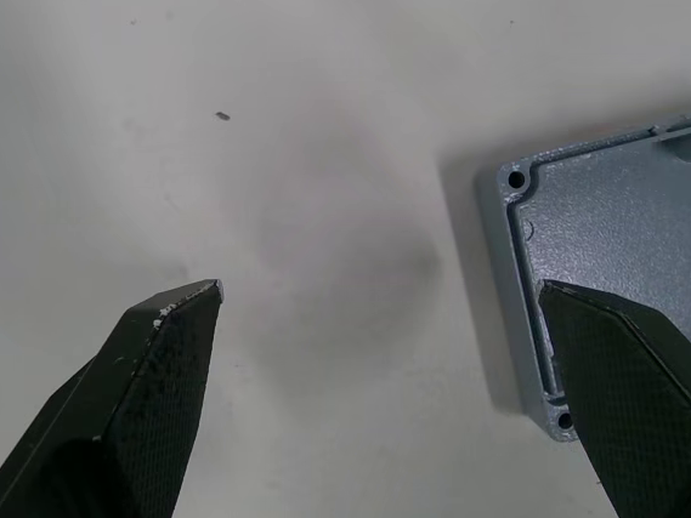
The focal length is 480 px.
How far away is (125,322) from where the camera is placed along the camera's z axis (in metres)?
0.073

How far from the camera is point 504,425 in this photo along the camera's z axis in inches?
4.78

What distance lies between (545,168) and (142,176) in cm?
9.5

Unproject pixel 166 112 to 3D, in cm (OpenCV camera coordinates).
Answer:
(-4.2, -3.5, 11.2)

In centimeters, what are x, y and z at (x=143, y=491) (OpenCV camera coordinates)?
(-2.7, 3.1, 6.3)

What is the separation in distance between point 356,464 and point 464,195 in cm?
7.2

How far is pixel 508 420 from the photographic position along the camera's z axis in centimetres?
12.1

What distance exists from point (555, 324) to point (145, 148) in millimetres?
99

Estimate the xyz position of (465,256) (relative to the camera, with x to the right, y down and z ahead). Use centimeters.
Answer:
(3.0, -0.1, 11.9)

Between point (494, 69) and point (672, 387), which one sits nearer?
point (672, 387)

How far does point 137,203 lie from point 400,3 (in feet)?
0.263

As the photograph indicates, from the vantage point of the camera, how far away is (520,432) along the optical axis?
121mm

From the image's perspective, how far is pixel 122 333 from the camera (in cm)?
7.1

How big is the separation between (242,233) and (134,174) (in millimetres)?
29

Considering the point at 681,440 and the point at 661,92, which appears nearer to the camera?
the point at 681,440

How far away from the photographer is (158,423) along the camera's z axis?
6.7 cm

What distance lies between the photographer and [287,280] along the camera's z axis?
0.379ft

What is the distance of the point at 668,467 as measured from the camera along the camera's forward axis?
0.061m

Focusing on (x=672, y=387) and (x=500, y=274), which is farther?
(x=500, y=274)

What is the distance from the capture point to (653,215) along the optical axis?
116mm

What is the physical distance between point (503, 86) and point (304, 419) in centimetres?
9.5
